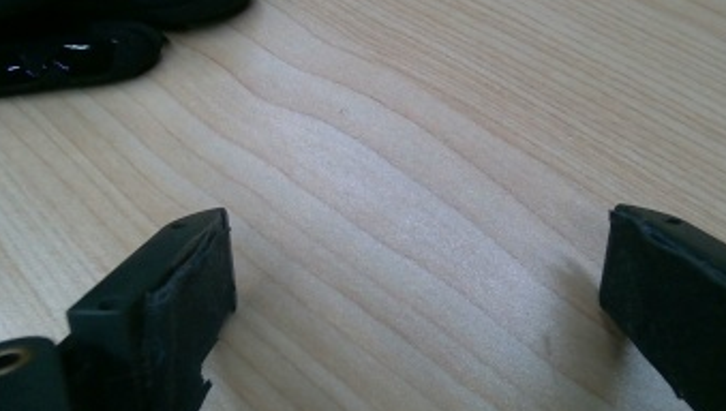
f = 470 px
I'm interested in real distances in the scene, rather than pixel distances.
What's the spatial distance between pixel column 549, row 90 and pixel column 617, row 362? 7.3 centimeters
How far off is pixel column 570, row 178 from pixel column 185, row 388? 9.7 centimeters
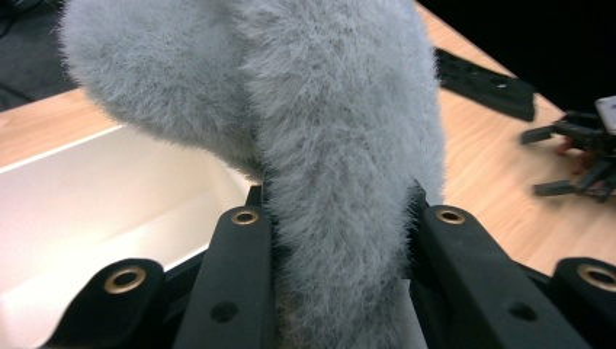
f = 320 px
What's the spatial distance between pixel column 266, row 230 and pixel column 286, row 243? 0.8 centimeters
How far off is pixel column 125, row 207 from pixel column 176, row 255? 6.9 centimeters
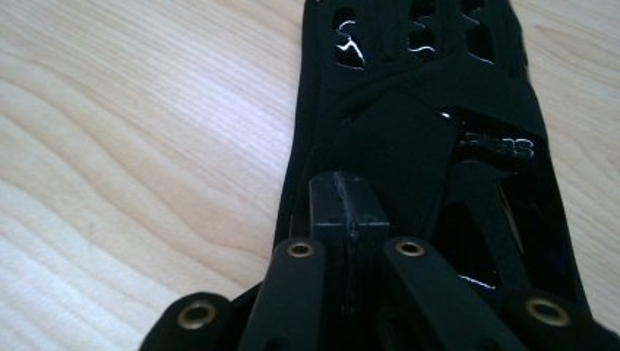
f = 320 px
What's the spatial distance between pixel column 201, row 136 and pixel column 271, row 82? 3.9 centimeters
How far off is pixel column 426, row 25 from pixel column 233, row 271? 12.9 centimeters
